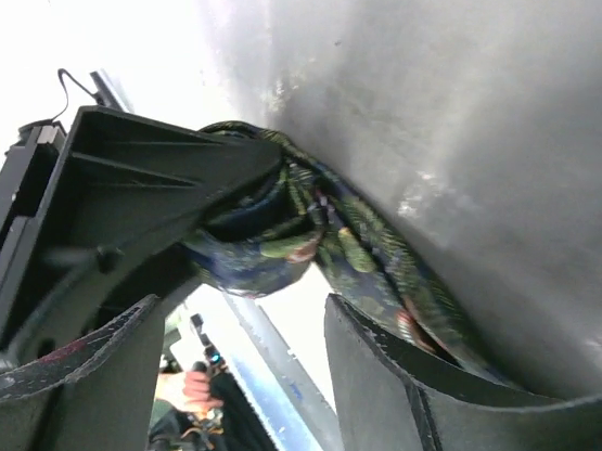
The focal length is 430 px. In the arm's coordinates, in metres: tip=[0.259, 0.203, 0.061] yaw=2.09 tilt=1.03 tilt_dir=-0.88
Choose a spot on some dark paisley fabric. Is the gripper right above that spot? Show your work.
Dark paisley fabric: pixel (304, 217)
Going straight down, the gripper lands at: (345, 246)
Gap right in the image ≈ -0.020 m
Gap up in the image ≈ 0.000 m
Image right, in the arm's axes = (cos(yaw), sin(yaw)) = (cos(2.09), sin(2.09)) = (-0.496, 0.868)
Image up, in the arm's axes = (-sin(yaw), cos(yaw)) = (-0.868, -0.496)
Move = gap right × image right + gap up × image up = -0.020 × (-0.496, 0.868) + 0.000 × (-0.868, -0.496) = (0.010, -0.017) m
Goal = tip + move = (0.259, 0.203) + (0.010, -0.017) = (0.269, 0.186) m
Length of the move = √(0.010² + (-0.017)²) = 0.01972 m
Lined up (within 0.02 m)? 0.01972 < 0.02, so yes
